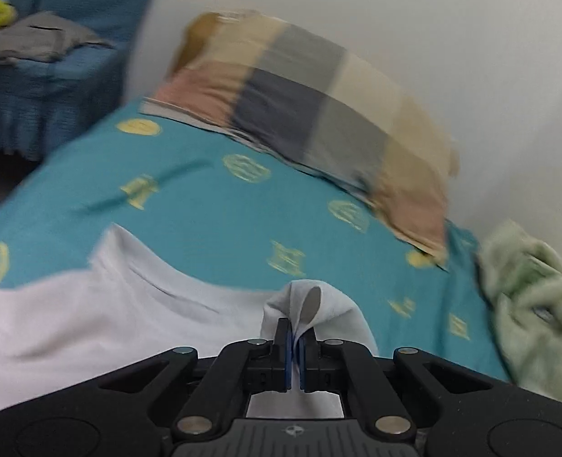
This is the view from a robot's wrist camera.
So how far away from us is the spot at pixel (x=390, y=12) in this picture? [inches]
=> The depth is 30.1 in.
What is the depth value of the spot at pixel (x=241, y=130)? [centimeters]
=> That's 57.8 cm.
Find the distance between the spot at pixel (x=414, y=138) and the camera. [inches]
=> It's roughly 25.5 in from the lens.
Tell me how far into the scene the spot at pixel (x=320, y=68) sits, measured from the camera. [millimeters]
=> 620 mm, roughly.
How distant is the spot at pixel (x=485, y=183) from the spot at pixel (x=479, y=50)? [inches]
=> Estimated: 18.2 in.
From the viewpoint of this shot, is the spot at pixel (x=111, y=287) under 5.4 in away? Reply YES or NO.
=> NO.
